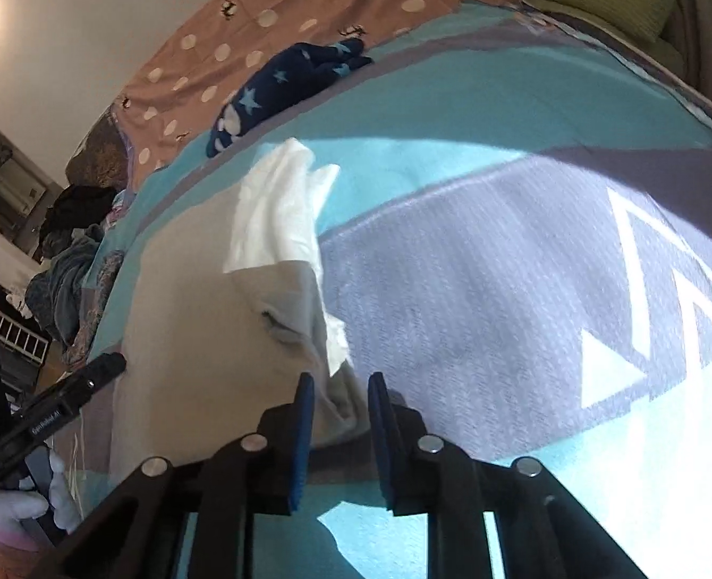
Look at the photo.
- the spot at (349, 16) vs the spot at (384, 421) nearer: spot at (384, 421)
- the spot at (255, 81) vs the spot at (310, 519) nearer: spot at (310, 519)
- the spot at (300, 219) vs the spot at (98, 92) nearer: spot at (300, 219)
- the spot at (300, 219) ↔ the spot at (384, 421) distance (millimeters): 143
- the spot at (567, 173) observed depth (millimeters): 171
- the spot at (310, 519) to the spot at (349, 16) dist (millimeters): 1069
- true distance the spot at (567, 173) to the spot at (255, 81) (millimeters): 505
